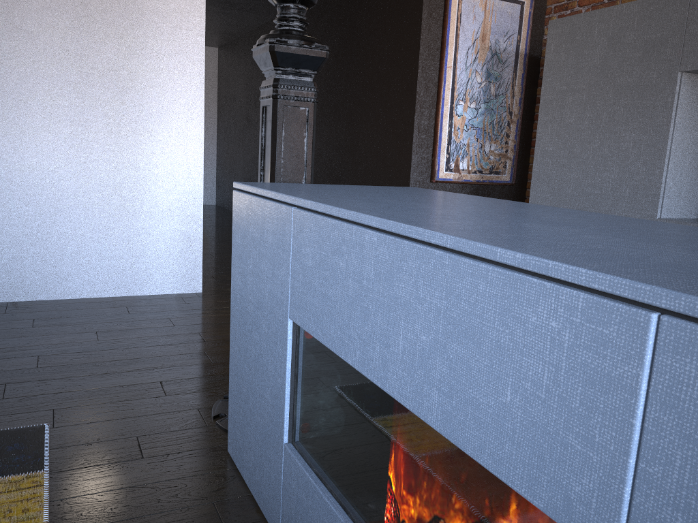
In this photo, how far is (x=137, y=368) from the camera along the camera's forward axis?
254 cm

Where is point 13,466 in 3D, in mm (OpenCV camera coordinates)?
(-952, 573, 1717)

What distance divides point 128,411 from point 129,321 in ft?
3.75

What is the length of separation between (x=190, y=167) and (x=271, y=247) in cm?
250

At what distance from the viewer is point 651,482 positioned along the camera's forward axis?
53 cm

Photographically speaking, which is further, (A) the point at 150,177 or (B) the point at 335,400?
(A) the point at 150,177

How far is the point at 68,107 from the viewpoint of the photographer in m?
3.38

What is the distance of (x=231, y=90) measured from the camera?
8696mm

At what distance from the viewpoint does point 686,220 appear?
3.03 meters

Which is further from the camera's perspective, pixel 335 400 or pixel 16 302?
pixel 16 302

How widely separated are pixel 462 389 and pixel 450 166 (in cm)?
388

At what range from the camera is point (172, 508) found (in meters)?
1.58

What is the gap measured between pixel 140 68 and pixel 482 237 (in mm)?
3242

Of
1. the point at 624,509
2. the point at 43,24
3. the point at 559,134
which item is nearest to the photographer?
the point at 624,509

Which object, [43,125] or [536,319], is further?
[43,125]

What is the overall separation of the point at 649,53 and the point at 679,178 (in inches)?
25.9

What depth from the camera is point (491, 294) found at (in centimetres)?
71

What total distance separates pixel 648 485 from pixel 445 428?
31cm

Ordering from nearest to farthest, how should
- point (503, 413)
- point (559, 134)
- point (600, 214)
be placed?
point (503, 413) → point (600, 214) → point (559, 134)

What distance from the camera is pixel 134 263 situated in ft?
12.1

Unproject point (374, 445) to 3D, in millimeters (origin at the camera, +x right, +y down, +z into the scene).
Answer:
(44, 306, 1031)

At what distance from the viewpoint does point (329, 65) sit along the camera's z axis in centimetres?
564

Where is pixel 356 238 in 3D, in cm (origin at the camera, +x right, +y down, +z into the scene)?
(1, -5, 103)
